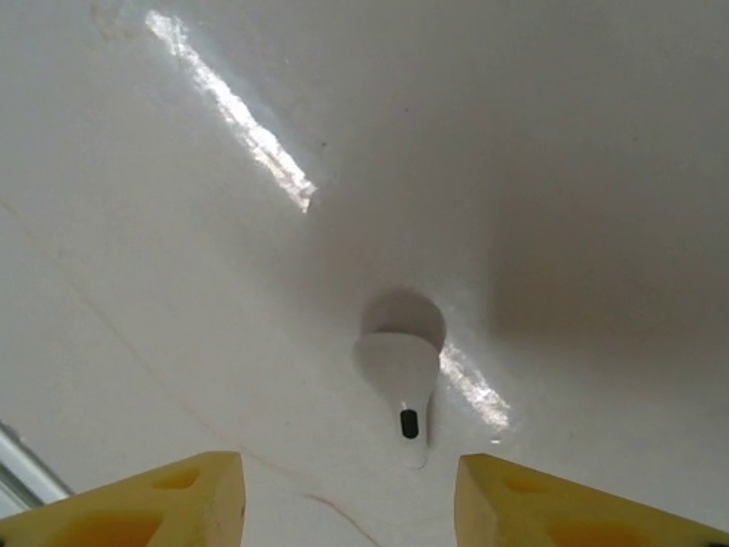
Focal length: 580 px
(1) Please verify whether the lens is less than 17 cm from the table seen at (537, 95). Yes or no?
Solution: yes
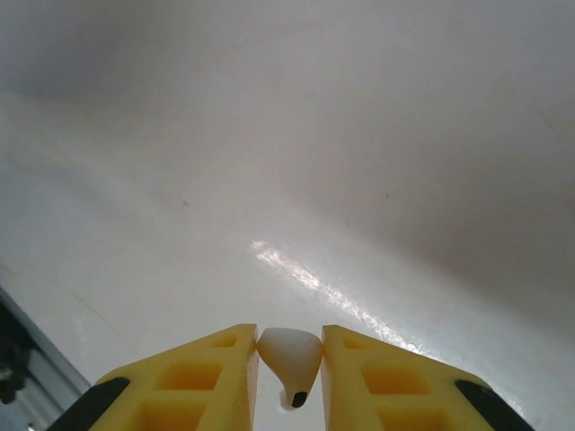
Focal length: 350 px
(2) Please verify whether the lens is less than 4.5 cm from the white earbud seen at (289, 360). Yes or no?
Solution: no
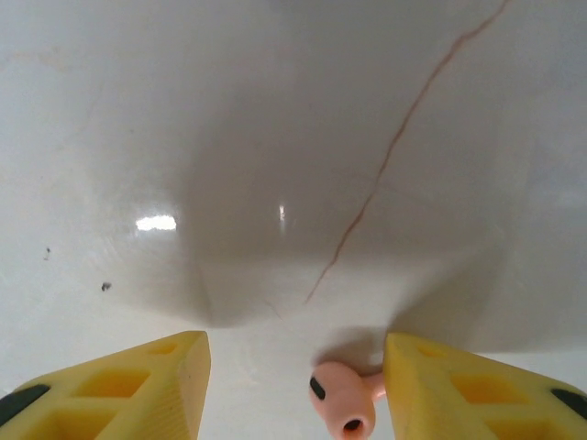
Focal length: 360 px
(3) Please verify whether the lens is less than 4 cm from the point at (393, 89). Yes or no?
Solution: no
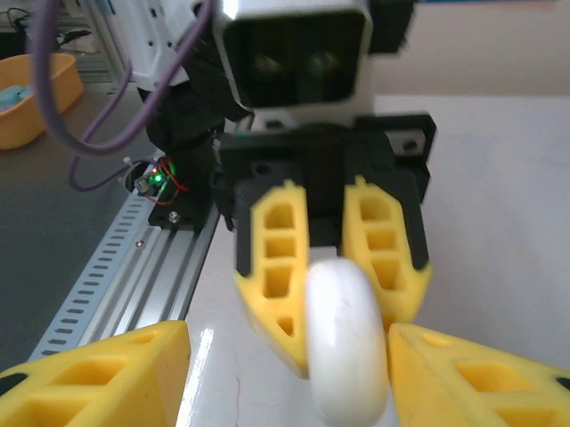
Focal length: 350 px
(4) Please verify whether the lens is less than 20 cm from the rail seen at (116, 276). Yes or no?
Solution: no
